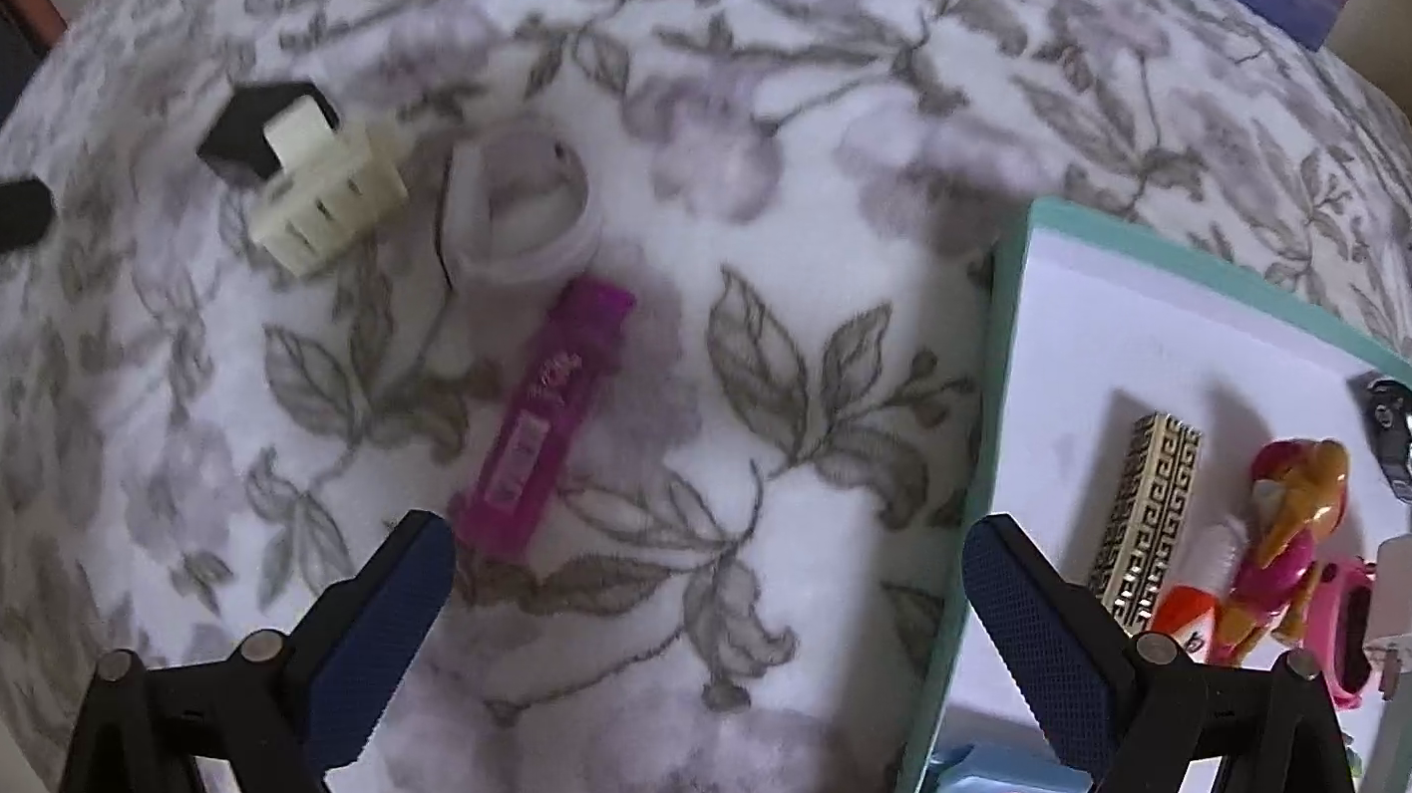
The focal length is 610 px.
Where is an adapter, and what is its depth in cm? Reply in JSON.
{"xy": [251, 129], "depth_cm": 17.5}
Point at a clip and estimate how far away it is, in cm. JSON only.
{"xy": [328, 202], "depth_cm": 16.7}
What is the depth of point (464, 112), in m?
0.206
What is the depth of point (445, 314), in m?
0.177
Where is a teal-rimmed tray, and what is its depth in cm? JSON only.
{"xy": [1004, 333], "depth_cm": 14.6}
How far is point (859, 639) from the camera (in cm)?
14.3
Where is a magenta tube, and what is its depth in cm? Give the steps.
Location: (548, 425)
Edges: (510, 402), (576, 434)
Span in pixels = sqrt((576 - 510)^2 + (434 - 402)^2) = 73 px
Real span ≈ 2.0 cm
Depth = focal length * real span / span in pixels = 610 * 2.0 / 73 = 16.7 cm
